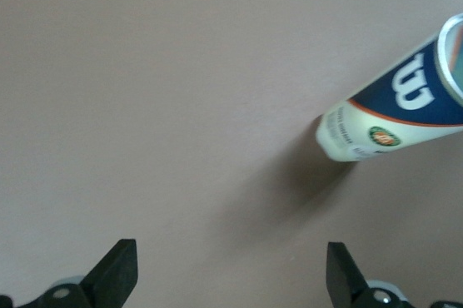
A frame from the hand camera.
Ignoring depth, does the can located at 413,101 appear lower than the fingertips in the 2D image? no
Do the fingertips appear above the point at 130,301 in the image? yes
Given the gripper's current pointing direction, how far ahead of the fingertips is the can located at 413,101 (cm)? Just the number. 7.5
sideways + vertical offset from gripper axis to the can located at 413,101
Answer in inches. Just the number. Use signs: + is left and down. (-5.0, -3.2)
